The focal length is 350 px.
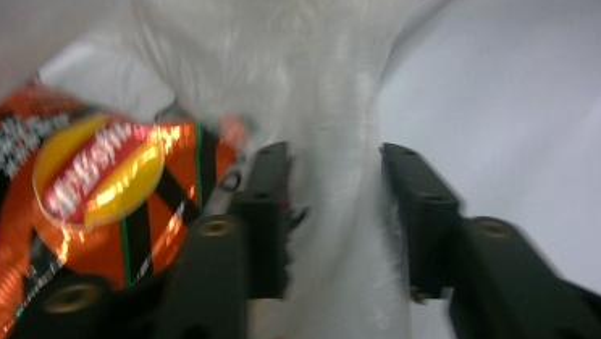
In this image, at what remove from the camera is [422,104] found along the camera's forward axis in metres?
0.20

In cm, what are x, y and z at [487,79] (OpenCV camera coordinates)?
(10.7, -5.1, 19.9)

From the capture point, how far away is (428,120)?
19.3 centimetres

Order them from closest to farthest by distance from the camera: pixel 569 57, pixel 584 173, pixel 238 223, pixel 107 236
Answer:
pixel 238 223 < pixel 107 236 < pixel 584 173 < pixel 569 57

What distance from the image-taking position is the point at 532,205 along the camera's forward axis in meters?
0.16

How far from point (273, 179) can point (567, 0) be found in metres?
0.24

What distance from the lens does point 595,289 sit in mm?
141

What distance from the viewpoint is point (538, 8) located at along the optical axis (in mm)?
218

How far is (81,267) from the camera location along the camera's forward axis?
11.4 centimetres

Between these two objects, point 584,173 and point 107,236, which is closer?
point 107,236

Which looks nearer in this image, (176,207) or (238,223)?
(238,223)

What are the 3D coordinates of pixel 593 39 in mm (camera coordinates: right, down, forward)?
(169, -75, 199)

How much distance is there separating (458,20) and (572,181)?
12.3 centimetres

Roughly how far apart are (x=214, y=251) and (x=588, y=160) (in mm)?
185

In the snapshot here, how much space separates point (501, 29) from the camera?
0.21m

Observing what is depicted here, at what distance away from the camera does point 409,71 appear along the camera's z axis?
212mm

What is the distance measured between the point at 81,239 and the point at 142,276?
2.3 centimetres

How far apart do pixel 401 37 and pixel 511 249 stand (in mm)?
195

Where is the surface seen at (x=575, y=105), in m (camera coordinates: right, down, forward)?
(0.144, -0.033, 0.181)

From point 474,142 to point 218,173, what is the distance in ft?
0.43

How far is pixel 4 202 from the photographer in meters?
0.12

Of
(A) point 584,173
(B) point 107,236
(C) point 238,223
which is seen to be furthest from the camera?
(A) point 584,173

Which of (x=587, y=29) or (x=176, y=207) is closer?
(x=176, y=207)
